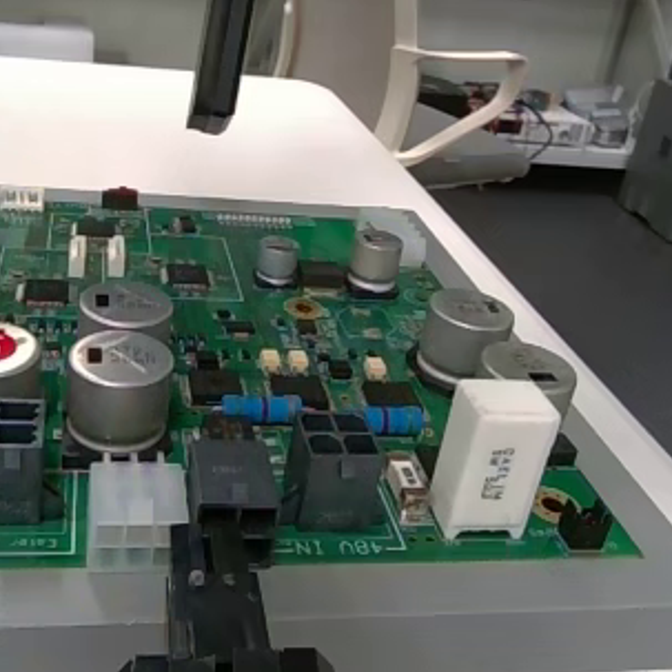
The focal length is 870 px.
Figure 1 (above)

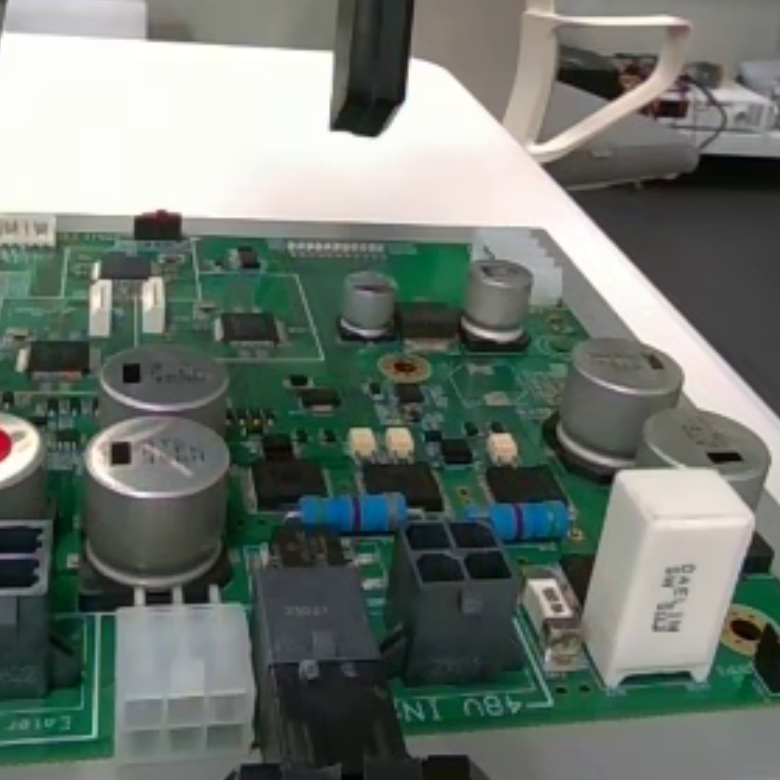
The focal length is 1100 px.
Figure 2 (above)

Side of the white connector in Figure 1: left.
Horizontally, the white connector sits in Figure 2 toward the left.
